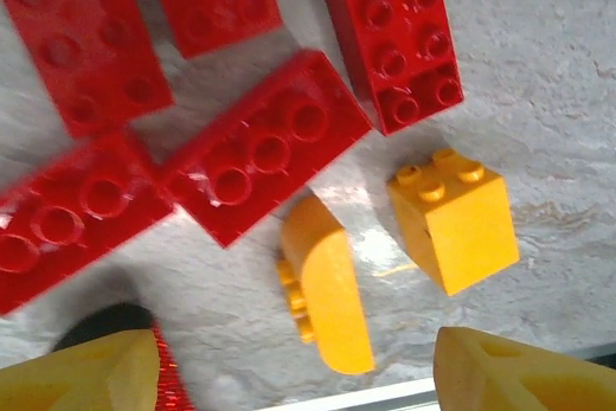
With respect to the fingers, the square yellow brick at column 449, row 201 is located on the right.
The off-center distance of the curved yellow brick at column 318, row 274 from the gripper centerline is 0.8cm to the right.
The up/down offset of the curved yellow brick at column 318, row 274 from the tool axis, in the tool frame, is 2.4cm down.
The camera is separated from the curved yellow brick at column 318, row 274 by 15.5cm.
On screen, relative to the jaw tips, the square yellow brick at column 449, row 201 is higher.
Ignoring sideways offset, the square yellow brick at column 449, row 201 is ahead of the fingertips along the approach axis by 7.2cm.
